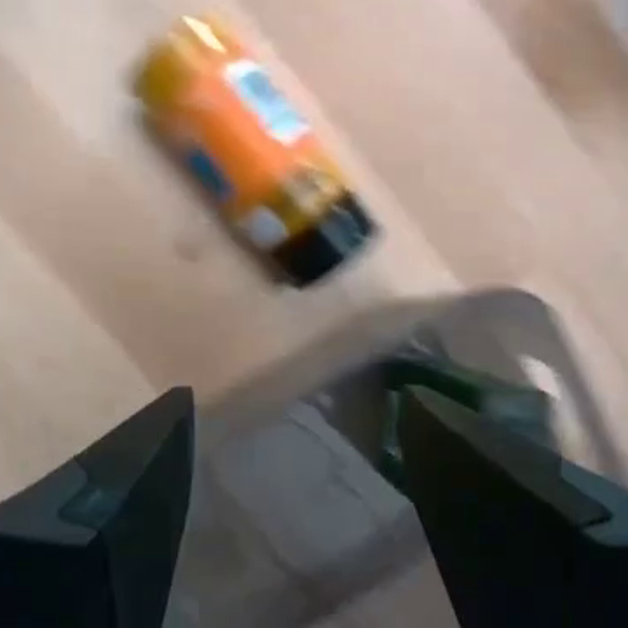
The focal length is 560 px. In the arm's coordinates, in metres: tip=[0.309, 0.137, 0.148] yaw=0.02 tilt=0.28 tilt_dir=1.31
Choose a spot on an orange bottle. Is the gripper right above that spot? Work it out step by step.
Orange bottle: at (245, 142)
Spot straight below the gripper: (250, 317)
Offset right in the picture ≈ -0.006 m
Offset up in the picture ≈ 0.072 m
Picture right, in the arm's axes = (cos(yaw), sin(yaw)) = (cos(0.02), sin(0.02)) = (1.000, 0.020)
Picture up, in the arm's axes = (-sin(yaw), cos(yaw)) = (-0.020, 1.000)
Move = offset right × picture right + offset up × picture up = -0.006 × (1.000, 0.020) + 0.072 × (-0.020, 1.000) = (-0.007, 0.072) m
Target = tip + move = (0.309, 0.137) + (-0.007, 0.072) = (0.302, 0.209) m
Length of the move = √((-0.007)² + 0.072²) = 0.072 m
Lined up (within 0.02 m)? 0.072 ≥ 0.02, so no
